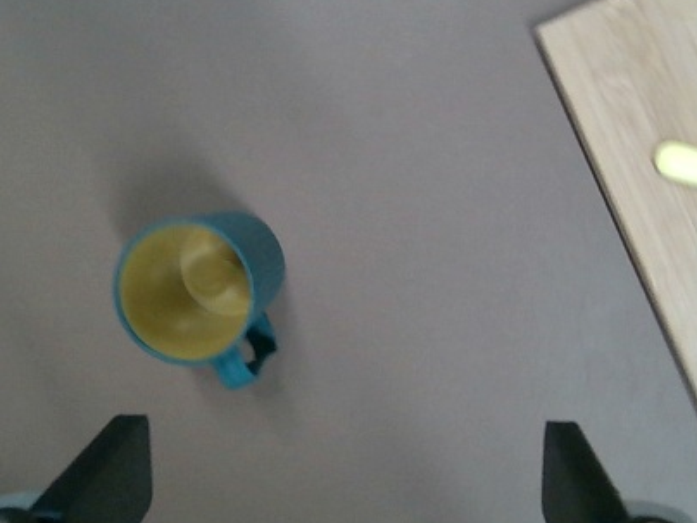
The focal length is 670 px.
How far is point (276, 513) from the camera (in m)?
0.481
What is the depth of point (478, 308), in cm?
46.3
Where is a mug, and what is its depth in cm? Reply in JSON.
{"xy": [199, 278], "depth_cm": 46.0}
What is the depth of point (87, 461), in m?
0.125
